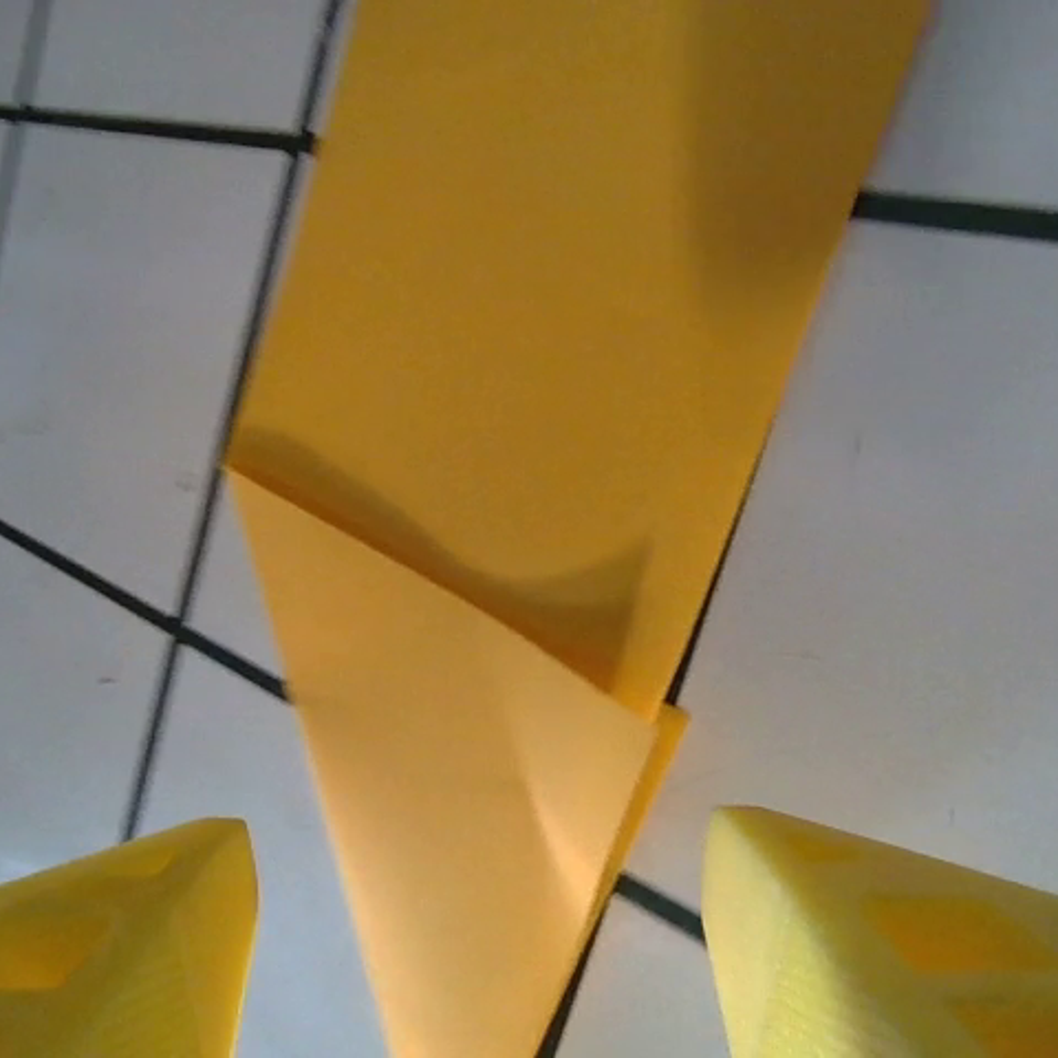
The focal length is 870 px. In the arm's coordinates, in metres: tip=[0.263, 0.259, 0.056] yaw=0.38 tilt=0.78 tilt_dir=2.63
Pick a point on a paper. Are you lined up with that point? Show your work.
Paper: at (567, 311)
Spot straight below the gripper: (618, 797)
Offset right in the picture ≈ -0.004 m
Offset up in the picture ≈ 0.074 m
Picture right, in the arm's axes = (cos(yaw), sin(yaw)) = (cos(0.38), sin(0.38)) = (0.929, 0.371)
Picture up, in the arm's axes = (-sin(yaw), cos(yaw)) = (-0.371, 0.929)
Move = offset right * picture right + offset up * picture up = -0.004 * (0.929, 0.371) + 0.074 * (-0.371, 0.929) = (-0.031, 0.067) m
Target = tip + move = (0.263, 0.259) + (-0.031, 0.067) = (0.232, 0.326) m
Length of the move = sqrt((-0.031)^2 + 0.067^2) = 0.074 m
Lined up (within 0.02 m)? 0.074 >= 0.02, so no
